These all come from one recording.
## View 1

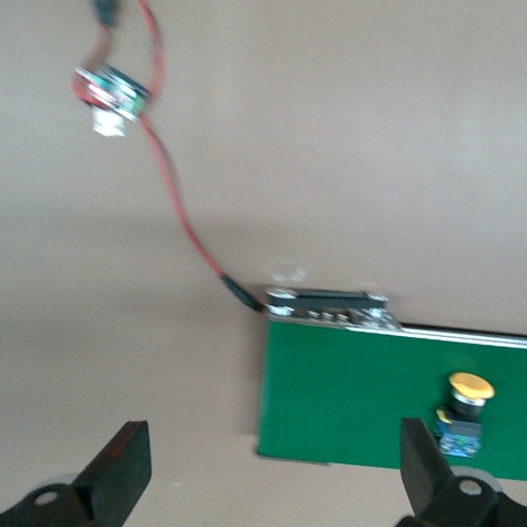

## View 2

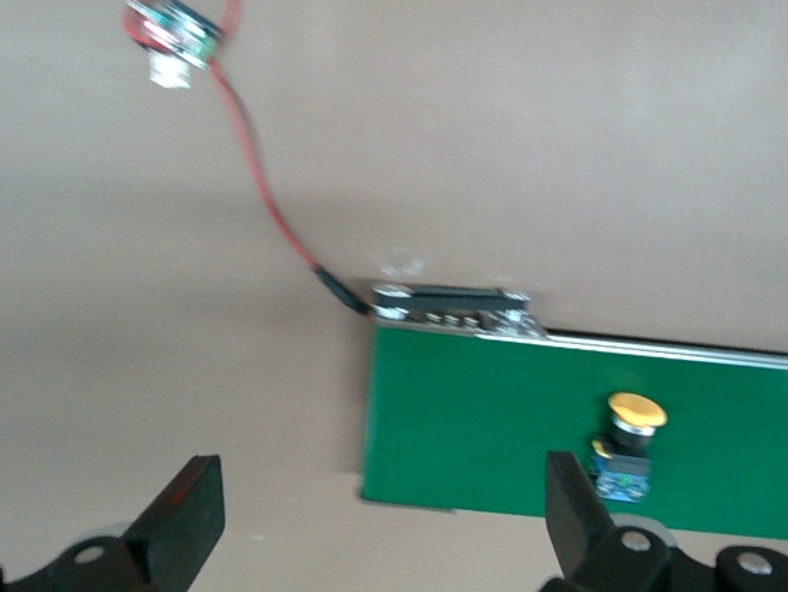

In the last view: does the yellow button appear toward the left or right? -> Right.
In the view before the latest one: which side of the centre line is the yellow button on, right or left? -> Right.
